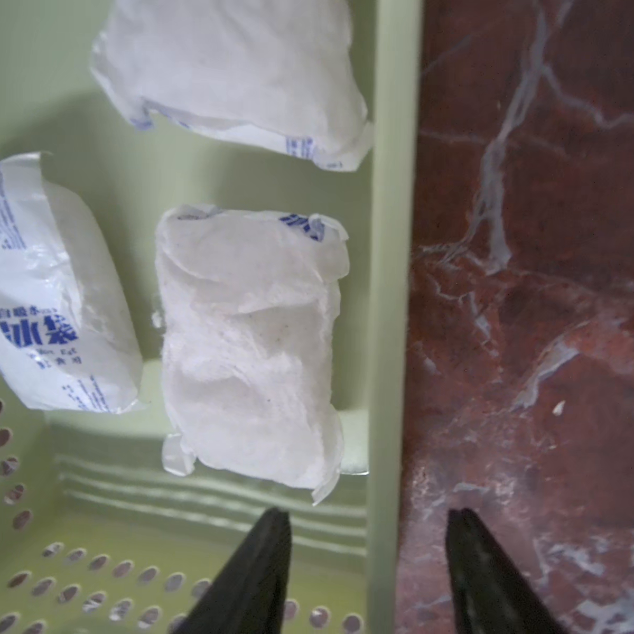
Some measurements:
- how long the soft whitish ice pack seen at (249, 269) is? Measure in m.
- I'd guess 0.088 meters.
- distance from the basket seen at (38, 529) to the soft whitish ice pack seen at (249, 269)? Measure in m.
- Estimated: 0.194 meters.
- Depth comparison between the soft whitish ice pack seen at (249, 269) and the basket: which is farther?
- the basket
